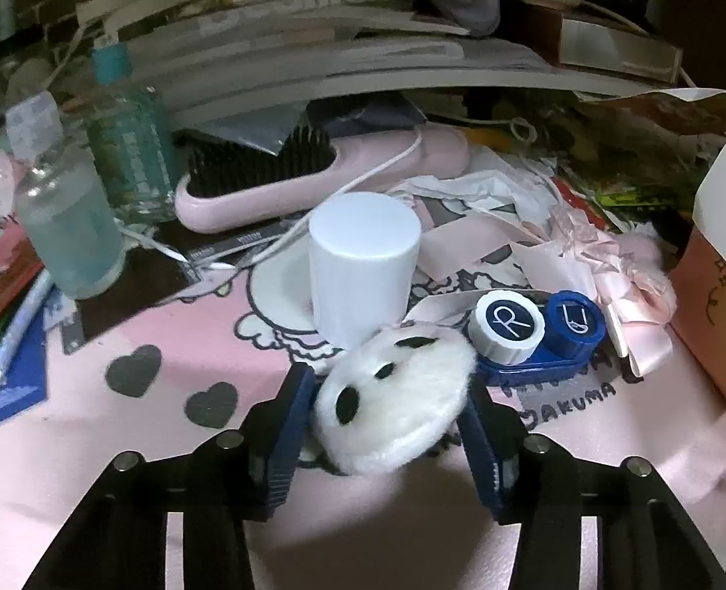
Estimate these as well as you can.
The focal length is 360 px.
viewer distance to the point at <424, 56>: 18.7cm
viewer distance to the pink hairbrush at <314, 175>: 18.9cm
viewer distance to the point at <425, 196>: 21.8cm
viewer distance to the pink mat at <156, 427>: 11.5cm
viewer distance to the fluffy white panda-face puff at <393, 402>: 9.7cm
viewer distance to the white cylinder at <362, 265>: 11.1cm
